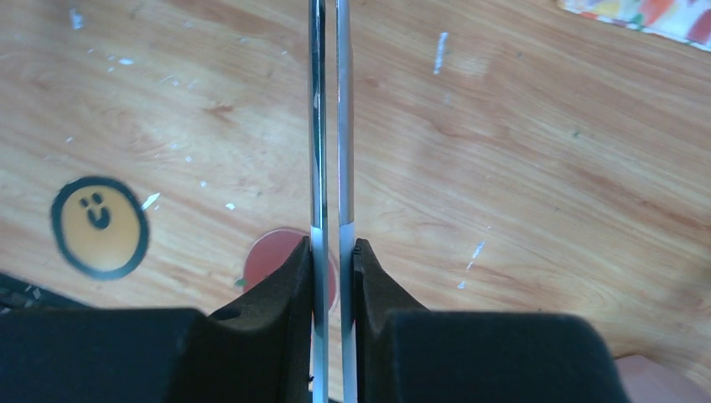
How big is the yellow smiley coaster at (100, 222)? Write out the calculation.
Actual span: about 8.7 cm
Edges: (83, 177), (117, 278)
Span in the image = sqrt((117 - 83)^2 + (278 - 177)^2) = 107 px
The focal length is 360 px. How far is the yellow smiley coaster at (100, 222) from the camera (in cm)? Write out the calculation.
Distance from the camera = focal length * actual span / span in the image = 360 * 8.7 / 107 = 29.3 cm
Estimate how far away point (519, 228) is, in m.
0.26
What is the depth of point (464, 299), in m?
0.28
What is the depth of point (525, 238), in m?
0.27
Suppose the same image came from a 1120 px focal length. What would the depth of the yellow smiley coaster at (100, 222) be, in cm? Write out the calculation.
Distance from the camera = focal length * actual span / span in the image = 1120 * 8.7 / 107 = 91.1 cm
